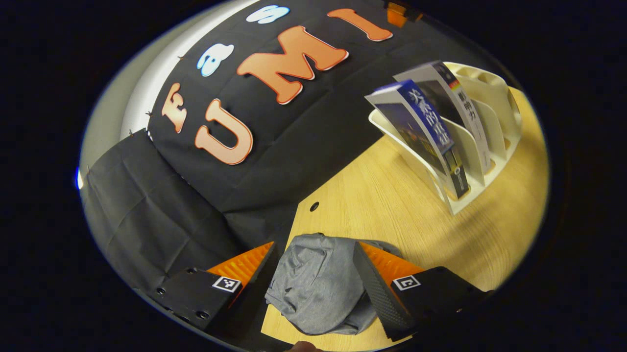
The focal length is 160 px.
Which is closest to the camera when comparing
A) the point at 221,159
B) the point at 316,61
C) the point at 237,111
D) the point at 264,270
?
the point at 264,270

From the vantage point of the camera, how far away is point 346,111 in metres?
0.58

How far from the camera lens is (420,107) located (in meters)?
0.14

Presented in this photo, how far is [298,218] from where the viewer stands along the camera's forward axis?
2.401 ft

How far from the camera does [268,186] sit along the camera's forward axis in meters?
0.82

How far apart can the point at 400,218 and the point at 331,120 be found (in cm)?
50.4

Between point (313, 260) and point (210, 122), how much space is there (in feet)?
2.69

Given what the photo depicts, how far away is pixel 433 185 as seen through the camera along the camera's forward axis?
0.739 feet

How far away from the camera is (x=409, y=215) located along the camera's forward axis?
0.922 ft

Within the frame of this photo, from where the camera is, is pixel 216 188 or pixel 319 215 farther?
pixel 216 188

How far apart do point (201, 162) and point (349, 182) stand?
84.4 cm

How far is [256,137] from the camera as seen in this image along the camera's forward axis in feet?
2.14

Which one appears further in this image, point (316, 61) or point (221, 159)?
point (221, 159)

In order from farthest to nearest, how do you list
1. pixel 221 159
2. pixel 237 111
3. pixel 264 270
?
pixel 221 159 → pixel 237 111 → pixel 264 270

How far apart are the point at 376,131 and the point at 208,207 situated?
3.782 feet

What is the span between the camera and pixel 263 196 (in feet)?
2.85

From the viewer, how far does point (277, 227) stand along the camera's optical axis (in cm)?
97.3

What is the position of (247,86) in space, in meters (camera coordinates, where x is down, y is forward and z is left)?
(-0.453, 0.514, 0.279)

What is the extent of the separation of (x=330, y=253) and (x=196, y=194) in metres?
1.04

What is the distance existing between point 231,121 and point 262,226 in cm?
75.2

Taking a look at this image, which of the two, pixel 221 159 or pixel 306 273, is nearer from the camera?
pixel 306 273

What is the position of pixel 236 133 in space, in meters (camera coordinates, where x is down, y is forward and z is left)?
(-0.247, 0.638, 0.354)

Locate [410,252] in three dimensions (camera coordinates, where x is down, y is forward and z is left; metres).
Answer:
(0.149, 0.215, -0.176)
